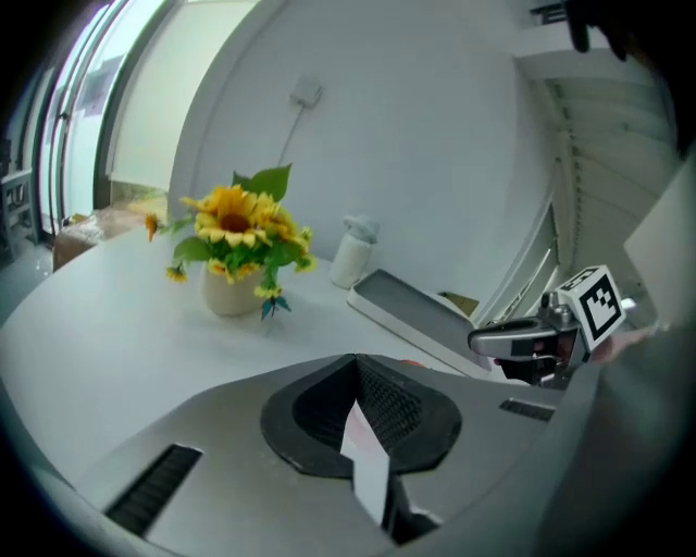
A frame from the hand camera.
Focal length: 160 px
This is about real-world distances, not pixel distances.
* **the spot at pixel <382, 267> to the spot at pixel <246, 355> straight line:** 26.1 in
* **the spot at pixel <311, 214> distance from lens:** 22.3 in
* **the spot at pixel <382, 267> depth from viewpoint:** 29.8 in
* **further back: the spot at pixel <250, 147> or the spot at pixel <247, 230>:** the spot at pixel <250, 147>
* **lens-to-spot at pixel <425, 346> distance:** 12.1 in
